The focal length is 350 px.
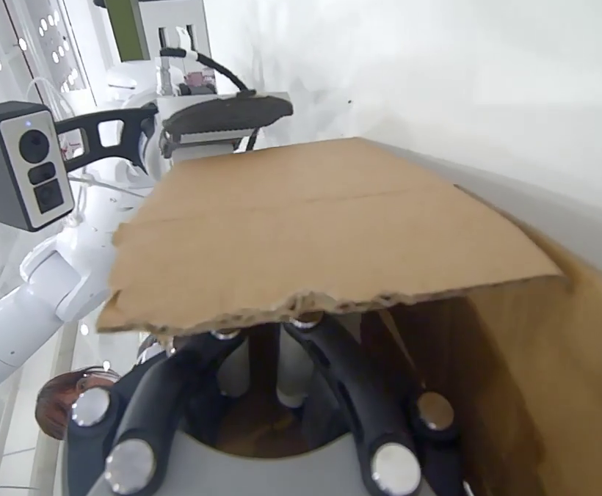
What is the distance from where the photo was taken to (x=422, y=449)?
6.9 cm

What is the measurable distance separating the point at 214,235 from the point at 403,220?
4.4 centimetres

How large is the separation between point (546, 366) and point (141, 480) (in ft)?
0.237

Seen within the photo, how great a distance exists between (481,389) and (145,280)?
0.078 metres

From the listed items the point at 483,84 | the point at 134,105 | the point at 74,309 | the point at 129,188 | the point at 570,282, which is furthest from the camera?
the point at 74,309

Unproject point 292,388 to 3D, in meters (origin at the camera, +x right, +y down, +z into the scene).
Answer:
(-0.003, 0.035, 0.090)

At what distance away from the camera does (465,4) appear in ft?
0.252

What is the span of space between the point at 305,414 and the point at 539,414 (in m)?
0.052

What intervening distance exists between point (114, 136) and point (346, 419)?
252 millimetres

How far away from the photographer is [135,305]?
6.4 cm

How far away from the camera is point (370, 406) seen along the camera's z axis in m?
0.067

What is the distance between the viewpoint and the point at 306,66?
0.583 ft

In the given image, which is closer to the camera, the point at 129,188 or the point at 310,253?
the point at 310,253

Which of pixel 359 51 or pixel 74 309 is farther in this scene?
pixel 74 309

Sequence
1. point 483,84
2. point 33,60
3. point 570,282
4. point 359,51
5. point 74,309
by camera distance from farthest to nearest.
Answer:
point 33,60 > point 74,309 > point 359,51 > point 483,84 > point 570,282

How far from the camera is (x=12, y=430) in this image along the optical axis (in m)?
4.108

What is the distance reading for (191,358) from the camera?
76 mm

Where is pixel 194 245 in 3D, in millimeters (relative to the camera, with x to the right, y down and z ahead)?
(-25, -1, 80)

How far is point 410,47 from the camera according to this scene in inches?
3.91

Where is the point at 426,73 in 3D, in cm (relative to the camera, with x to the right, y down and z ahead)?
(3.5, -5.0, 9.7)

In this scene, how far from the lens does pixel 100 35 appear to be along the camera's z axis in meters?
5.380

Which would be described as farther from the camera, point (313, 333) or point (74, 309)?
point (74, 309)

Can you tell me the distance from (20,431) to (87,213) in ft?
18.113
